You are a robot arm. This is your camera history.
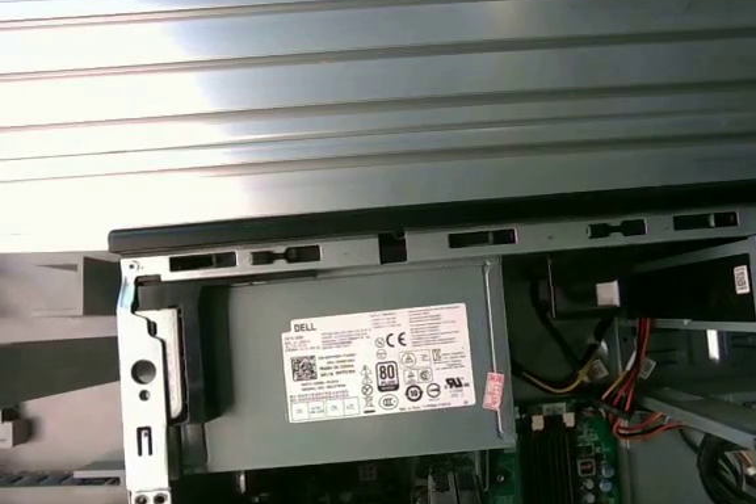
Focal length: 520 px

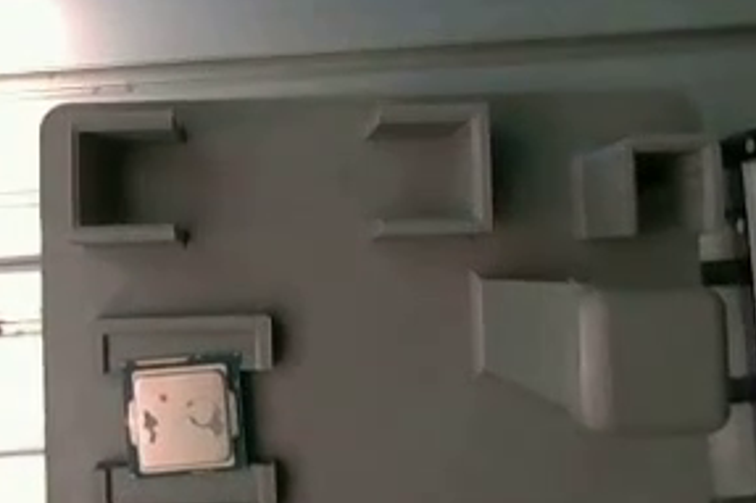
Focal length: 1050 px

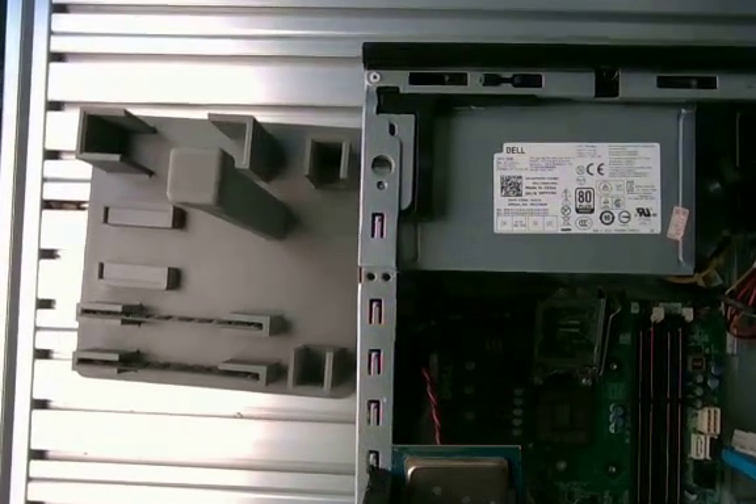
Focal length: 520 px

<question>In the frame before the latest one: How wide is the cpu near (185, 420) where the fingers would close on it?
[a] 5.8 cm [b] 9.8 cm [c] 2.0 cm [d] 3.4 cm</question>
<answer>[d]</answer>
